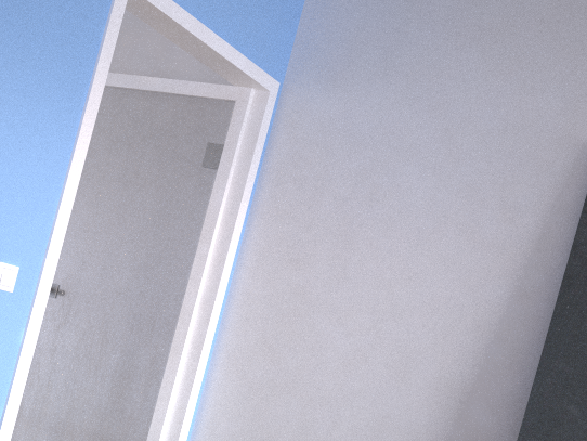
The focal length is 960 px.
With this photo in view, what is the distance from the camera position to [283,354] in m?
3.67

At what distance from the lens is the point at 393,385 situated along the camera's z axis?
3441mm

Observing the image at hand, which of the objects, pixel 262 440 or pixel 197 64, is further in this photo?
pixel 197 64

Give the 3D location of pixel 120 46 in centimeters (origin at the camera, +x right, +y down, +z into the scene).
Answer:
(-79, -80, 445)

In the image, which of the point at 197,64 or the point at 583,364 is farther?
the point at 197,64

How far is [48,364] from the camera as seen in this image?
4011 mm

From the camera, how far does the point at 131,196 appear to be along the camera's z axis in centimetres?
403

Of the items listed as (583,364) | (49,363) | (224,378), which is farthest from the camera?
(49,363)

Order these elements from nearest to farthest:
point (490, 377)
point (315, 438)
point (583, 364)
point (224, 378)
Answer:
1. point (583, 364)
2. point (490, 377)
3. point (315, 438)
4. point (224, 378)

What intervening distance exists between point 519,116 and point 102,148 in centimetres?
175

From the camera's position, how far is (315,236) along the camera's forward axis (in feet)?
12.3

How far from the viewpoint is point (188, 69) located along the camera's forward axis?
4227 mm

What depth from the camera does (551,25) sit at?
11.5 feet

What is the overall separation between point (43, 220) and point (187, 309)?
1.00 metres

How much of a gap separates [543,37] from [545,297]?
36.4 inches

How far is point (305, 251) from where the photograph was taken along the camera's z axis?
374 centimetres

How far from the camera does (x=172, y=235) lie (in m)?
3.90

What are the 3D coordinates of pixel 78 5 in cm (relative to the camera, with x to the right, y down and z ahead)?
(-65, -64, 292)

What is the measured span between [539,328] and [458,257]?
385mm

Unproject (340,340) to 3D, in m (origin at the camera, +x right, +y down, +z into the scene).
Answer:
(0.18, 0.45, 3.58)

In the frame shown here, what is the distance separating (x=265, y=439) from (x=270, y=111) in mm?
1303

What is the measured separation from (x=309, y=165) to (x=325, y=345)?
72 cm

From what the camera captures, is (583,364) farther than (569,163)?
No
